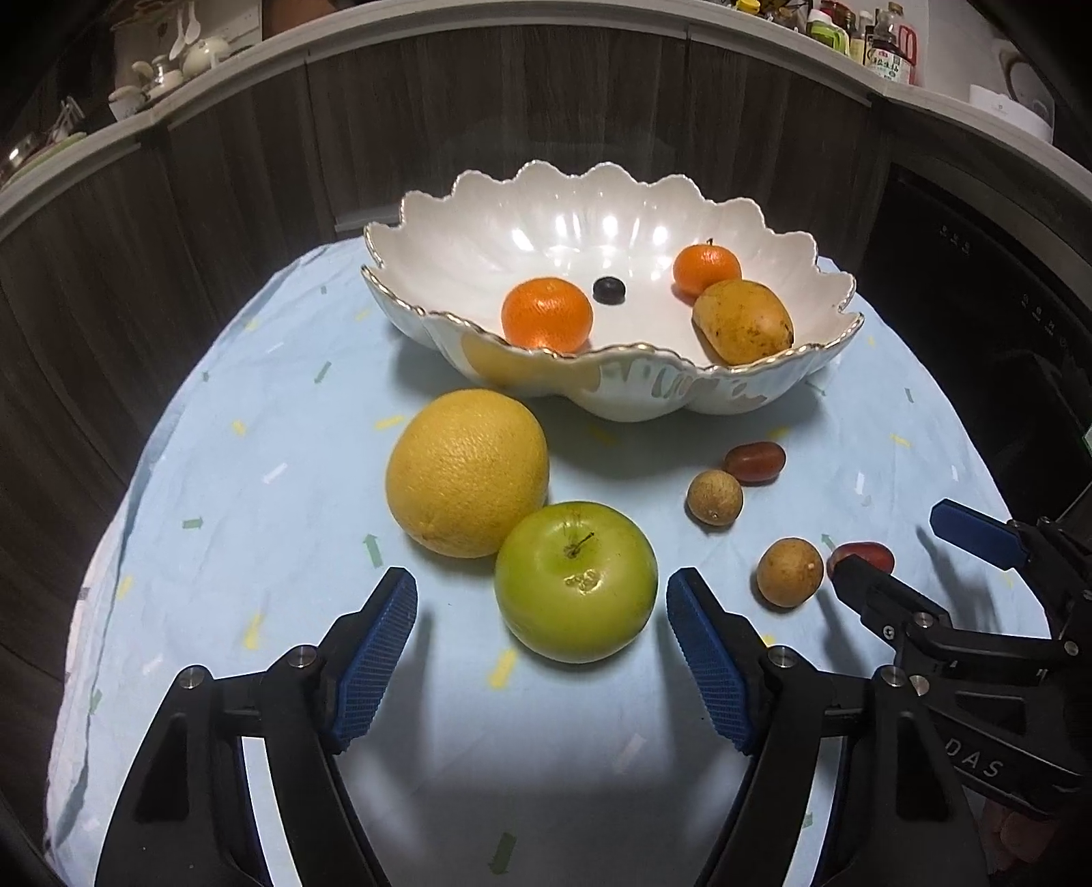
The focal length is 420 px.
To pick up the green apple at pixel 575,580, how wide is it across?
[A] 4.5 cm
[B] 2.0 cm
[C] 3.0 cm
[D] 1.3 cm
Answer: A
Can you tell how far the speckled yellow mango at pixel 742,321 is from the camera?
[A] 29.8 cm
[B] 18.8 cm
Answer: B
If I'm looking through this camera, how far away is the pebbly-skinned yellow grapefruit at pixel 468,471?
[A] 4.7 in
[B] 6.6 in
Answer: A
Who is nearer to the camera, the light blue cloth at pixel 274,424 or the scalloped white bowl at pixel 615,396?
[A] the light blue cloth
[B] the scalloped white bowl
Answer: B
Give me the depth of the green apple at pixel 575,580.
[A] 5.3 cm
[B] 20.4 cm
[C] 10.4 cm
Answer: C
